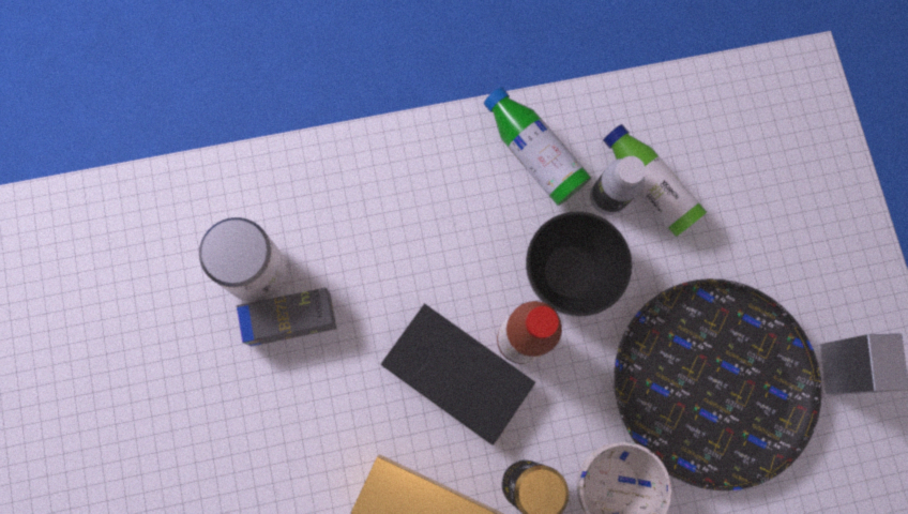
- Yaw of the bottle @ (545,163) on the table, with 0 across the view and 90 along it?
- about 51 degrees
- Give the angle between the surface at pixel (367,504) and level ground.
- about 0 degrees
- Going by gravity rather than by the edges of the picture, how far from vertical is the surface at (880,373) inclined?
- about 90 degrees
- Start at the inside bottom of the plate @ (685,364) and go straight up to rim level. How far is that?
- about 0.8 in
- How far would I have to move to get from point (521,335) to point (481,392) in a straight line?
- about 4.9 in
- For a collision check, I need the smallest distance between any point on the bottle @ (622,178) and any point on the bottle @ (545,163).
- about 0.3 in
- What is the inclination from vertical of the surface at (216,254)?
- about 90 degrees
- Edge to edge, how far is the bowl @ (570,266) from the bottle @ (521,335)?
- about 0.5 in
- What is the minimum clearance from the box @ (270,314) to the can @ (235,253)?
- about 0.3 in
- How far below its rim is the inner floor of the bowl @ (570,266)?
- about 2.1 in
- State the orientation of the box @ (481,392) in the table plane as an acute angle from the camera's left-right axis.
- about 35 degrees
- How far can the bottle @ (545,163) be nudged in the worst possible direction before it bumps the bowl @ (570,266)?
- about 0.9 in
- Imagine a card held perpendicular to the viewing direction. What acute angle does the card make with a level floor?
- about 12 degrees
